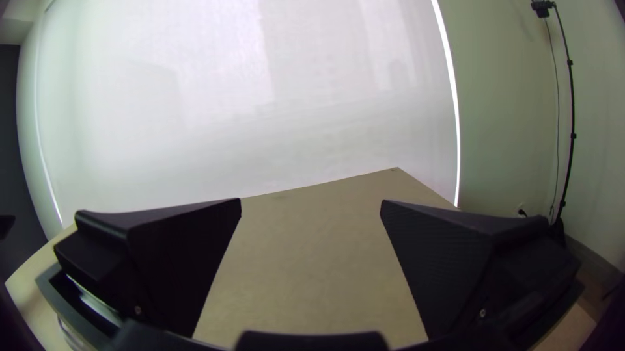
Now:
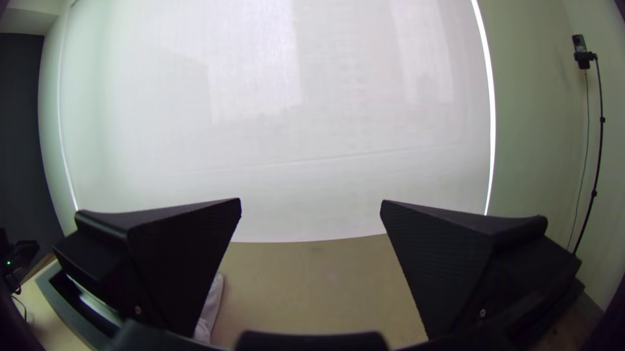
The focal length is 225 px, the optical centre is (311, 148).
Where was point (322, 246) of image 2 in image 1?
[286, 194]
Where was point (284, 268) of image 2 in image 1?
[247, 216]
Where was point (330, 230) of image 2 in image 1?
[294, 180]
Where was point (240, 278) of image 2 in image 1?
hidden
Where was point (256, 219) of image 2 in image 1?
[221, 177]
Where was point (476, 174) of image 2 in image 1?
[439, 116]
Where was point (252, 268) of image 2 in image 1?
hidden
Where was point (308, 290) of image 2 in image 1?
[270, 230]
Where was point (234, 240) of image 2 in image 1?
hidden
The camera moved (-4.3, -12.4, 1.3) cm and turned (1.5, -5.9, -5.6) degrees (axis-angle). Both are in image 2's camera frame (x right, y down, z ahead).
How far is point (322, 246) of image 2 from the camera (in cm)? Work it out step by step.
In image 1: (286, 194)
Lens distortion: too large to triangulate
Depth ≈ 52.3 cm
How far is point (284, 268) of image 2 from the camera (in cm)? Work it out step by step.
In image 1: (247, 216)
Lens distortion: too large to triangulate
Depth ≈ 44.7 cm
